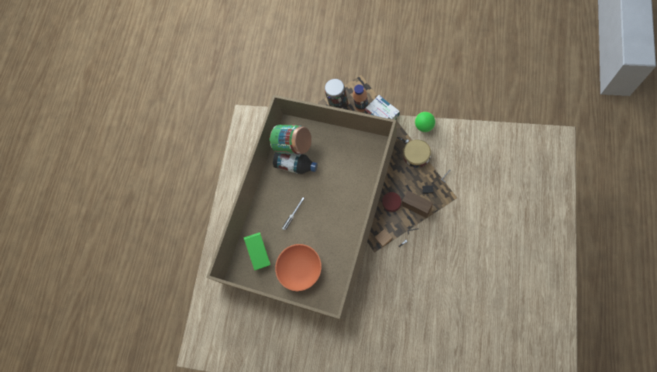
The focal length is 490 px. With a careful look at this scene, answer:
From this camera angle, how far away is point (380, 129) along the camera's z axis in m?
1.53

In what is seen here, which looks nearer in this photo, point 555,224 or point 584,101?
point 555,224

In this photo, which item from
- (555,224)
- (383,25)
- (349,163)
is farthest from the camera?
(383,25)

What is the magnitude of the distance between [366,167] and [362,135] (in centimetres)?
11.2

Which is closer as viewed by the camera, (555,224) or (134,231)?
(555,224)

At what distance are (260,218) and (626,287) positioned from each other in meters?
1.45

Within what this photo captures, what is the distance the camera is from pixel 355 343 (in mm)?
1387

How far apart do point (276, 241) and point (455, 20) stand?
1.53m

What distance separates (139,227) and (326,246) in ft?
3.87

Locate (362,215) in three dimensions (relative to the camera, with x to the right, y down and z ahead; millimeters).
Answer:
(106, 90, 1500)

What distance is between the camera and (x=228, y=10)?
260.5cm

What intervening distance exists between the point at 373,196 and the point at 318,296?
33.9cm

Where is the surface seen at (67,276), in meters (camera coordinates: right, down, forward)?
(-1.205, 0.417, 2.249)

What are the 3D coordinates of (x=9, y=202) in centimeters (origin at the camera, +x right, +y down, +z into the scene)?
(-158.6, 8.3, 242.1)

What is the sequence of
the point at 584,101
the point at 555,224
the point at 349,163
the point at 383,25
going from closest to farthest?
1. the point at 555,224
2. the point at 349,163
3. the point at 584,101
4. the point at 383,25

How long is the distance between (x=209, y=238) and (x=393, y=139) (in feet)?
2.16

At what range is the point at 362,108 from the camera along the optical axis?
1.59m

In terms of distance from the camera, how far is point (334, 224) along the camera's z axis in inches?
59.19

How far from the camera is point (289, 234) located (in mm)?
1514

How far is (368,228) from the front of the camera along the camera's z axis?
1428 millimetres

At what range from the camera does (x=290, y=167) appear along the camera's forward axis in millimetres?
1528

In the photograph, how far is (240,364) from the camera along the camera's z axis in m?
1.42

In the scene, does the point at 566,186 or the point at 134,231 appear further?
the point at 134,231
